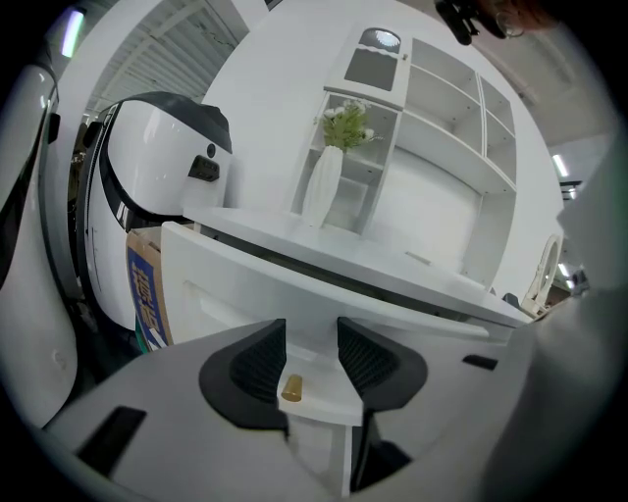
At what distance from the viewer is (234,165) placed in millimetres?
729

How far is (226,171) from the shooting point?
1.906ft

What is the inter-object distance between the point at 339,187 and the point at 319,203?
1.277 feet

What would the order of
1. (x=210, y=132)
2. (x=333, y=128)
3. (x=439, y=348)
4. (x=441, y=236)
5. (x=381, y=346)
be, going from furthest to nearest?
(x=441, y=236), (x=210, y=132), (x=333, y=128), (x=439, y=348), (x=381, y=346)

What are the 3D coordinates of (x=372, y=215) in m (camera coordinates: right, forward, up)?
(0.189, 0.456, 0.113)

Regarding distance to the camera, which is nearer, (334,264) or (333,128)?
(334,264)

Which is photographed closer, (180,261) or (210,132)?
(180,261)

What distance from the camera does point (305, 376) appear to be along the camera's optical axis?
11.6 cm

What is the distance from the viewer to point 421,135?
440 mm

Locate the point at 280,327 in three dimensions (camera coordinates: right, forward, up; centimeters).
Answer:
(-2.1, 8.5, -4.9)

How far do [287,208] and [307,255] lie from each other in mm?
401

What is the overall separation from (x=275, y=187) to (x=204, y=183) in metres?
0.340

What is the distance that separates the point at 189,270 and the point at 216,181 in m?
0.611

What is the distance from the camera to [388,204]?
661 mm

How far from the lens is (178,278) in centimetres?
11.7

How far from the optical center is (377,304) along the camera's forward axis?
0.104m

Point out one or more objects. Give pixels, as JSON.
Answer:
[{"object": "brass stub", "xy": [291, 389]}]

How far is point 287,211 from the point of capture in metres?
0.500
